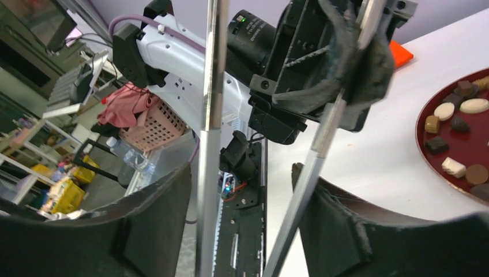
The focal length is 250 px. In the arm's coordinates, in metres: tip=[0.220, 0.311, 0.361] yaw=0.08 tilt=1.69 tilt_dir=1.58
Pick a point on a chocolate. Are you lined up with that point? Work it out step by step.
Chocolate: pixel (435, 144)
Where the gripper would land if lowered vertically: below the picture
Gap right in the picture ~ 0.201 m
Gap up in the picture ~ 0.210 m
Picture right, in the arm's axes = (cos(yaw), sin(yaw)) = (cos(0.08), sin(0.08)) = (0.997, 0.080)
Picture up, in the arm's axes = (-sin(yaw), cos(yaw)) = (-0.080, 0.997)
Move = gap right * picture right + gap up * picture up = 0.201 * (0.997, 0.080) + 0.210 * (-0.080, 0.997) = (0.184, 0.225) m
Goal = tip + move = (0.220, 0.311) + (0.184, 0.225) = (0.404, 0.536) m
Distance to move = sqrt(0.184**2 + 0.225**2) = 0.291 m
Lined up (within 0.02 m)? 0.291 >= 0.02, so no
